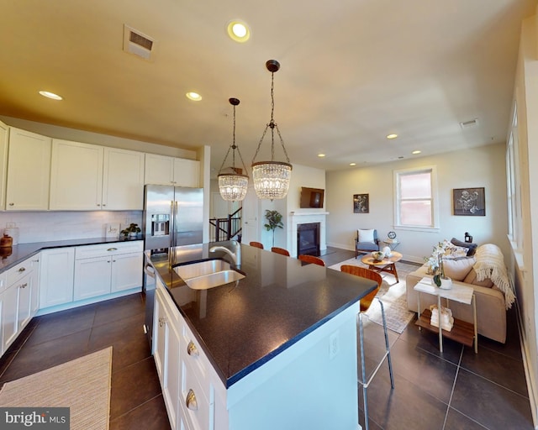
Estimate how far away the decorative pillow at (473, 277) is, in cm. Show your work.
Edges: (468, 273), (492, 288)
True size ≈ 33.1 cm
Size in the image = sqrt((492 - 468)^2 + (288 - 273)^2) = 28 px
Focal length ≈ 200 px
Distance = focal length * true size / size in the image = 200 * 33.1 / 28 = 236.4 cm
